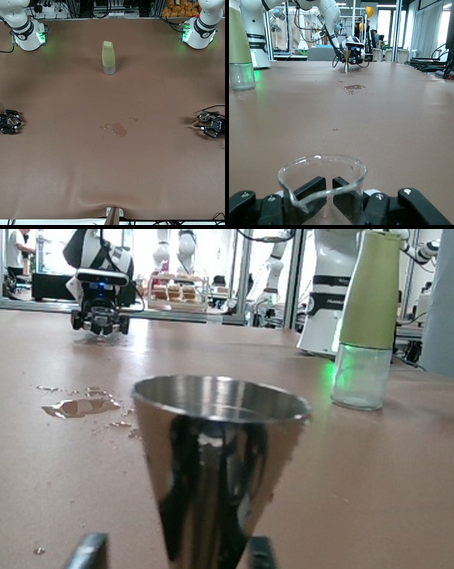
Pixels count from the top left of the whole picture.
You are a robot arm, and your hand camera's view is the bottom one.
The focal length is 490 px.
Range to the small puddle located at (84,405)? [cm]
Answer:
Close to 54.4 cm.
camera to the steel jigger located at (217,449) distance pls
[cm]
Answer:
Somewhere near 12.6 cm.
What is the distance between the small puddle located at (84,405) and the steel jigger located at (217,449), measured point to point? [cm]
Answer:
It comes to 44.8 cm.
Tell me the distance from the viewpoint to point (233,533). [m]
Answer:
It's about 0.142 m away.
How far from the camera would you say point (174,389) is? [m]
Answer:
About 0.164 m.
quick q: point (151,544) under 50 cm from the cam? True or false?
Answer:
true
